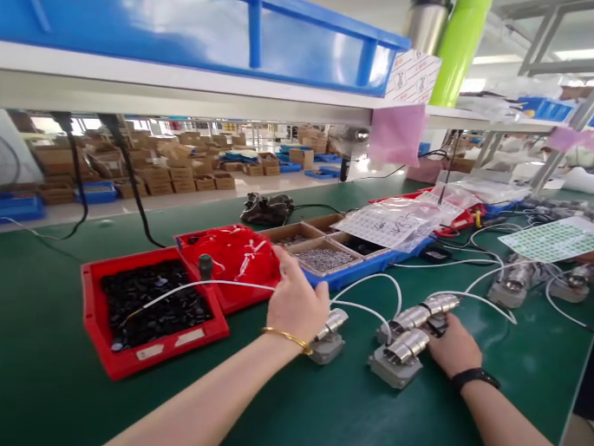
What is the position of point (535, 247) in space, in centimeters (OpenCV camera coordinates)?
(61.9, 8.2, 62.6)

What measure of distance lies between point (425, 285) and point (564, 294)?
321mm

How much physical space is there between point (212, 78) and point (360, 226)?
1.838 ft

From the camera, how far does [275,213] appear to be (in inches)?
37.64

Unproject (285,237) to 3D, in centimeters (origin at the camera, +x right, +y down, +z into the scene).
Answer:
(-2.9, 5.6, 76.9)

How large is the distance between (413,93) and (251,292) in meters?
0.543

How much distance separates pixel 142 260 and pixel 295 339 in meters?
0.419

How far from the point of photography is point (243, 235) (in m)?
0.604

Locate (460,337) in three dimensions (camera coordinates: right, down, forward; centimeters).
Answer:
(26.1, 24.0, 38.2)

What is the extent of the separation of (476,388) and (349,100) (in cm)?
53.3

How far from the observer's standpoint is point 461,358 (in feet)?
1.139

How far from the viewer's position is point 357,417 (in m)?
0.345

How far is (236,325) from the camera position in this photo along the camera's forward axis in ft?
1.640

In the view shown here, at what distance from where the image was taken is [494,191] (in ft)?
3.677

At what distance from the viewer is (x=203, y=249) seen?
55.3 centimetres

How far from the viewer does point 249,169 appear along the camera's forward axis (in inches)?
197.54

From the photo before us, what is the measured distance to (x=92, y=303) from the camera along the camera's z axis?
0.420m
